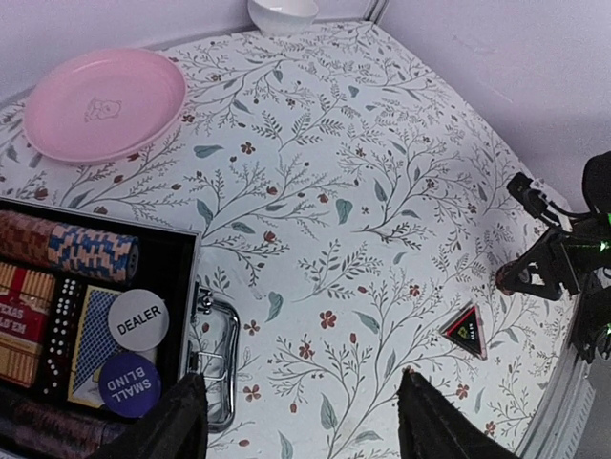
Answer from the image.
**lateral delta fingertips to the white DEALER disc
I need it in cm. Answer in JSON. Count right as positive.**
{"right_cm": -11.8}

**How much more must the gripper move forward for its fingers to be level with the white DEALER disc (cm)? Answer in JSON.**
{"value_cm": 9.8}

